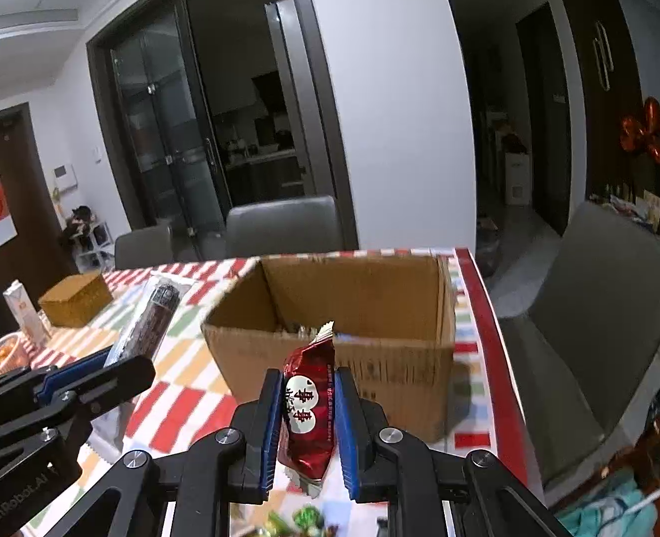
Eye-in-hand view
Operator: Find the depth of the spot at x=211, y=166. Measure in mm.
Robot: 1614 mm.
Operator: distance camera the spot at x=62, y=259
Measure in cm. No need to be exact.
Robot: 172 cm.
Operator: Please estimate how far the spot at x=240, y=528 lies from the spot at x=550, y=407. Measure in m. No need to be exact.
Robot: 0.64 m.
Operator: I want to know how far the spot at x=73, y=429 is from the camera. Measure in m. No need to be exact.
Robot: 0.06 m.
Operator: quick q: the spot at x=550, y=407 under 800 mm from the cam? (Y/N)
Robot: Y.
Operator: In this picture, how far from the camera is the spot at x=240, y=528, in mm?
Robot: 210 mm.
